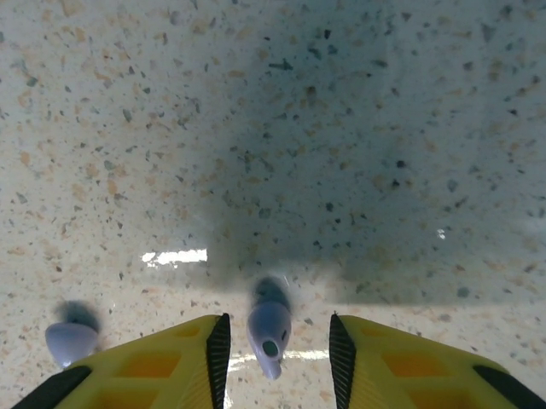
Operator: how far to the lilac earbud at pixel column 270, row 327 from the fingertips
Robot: 0.005 metres
